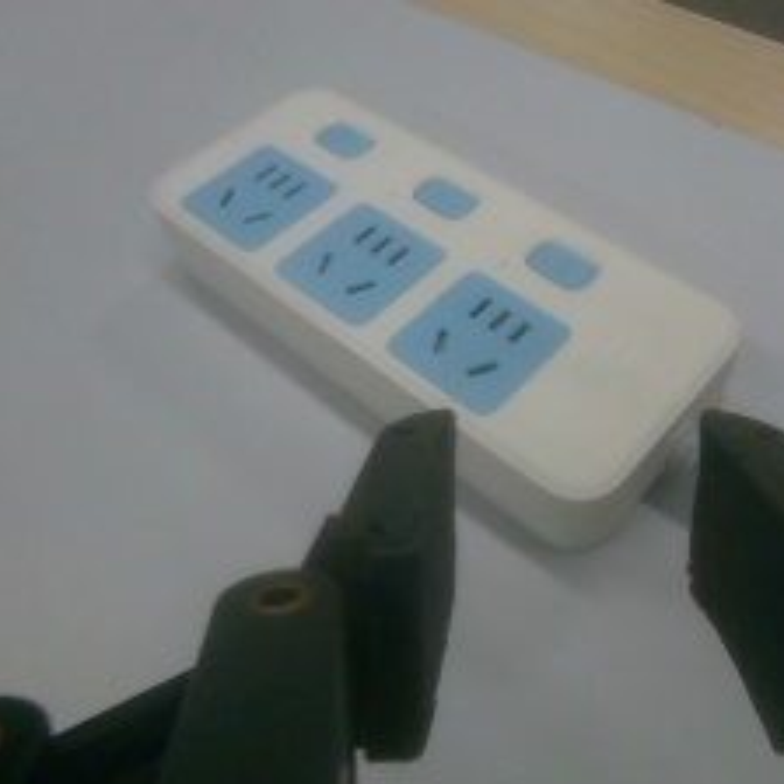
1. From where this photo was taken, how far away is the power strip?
From where the picture was taken, the power strip is about 195 millimetres away.
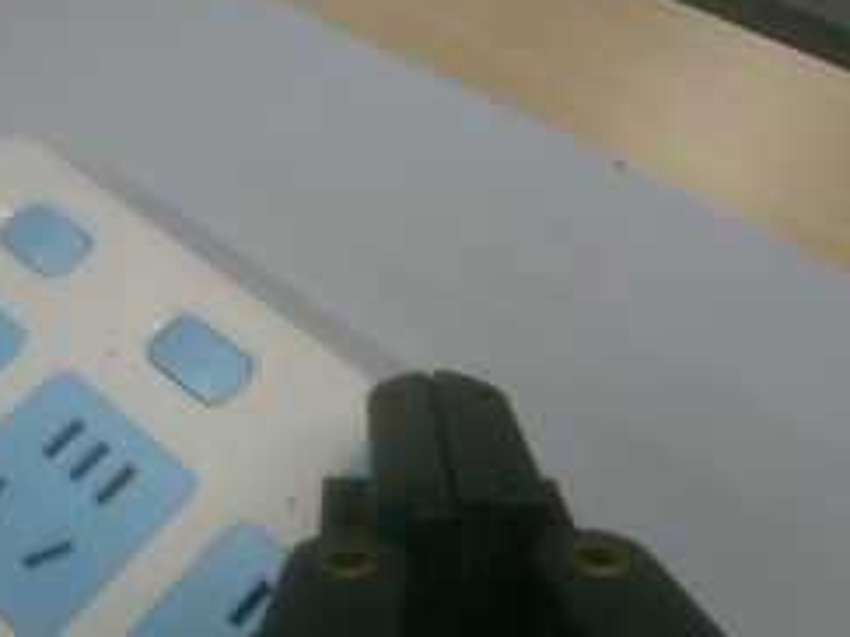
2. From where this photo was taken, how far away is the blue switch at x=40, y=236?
From where the picture was taken, the blue switch at x=40, y=236 is about 146 millimetres away.
